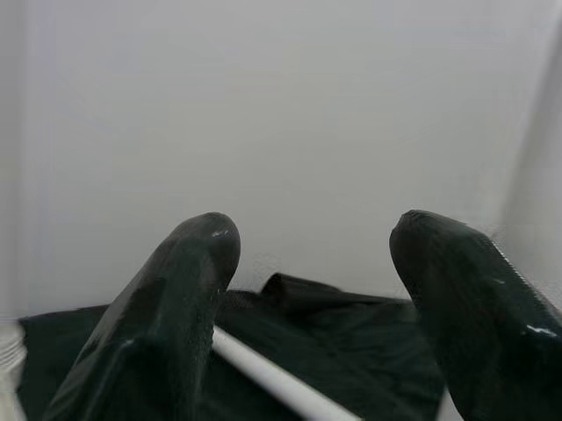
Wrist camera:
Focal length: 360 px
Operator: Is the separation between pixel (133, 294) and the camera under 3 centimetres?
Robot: No
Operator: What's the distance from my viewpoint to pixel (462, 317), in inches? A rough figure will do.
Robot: Approximately 3 inches.
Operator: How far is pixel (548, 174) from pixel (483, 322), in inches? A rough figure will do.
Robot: About 39 inches apart.
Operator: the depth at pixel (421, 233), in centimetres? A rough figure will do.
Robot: Somewhere near 8 centimetres.
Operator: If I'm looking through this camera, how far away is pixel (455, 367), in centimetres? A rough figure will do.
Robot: Roughly 7 centimetres from the viewpoint.
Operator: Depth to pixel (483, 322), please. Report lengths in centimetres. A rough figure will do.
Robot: The camera is 6 centimetres from pixel (483, 322).
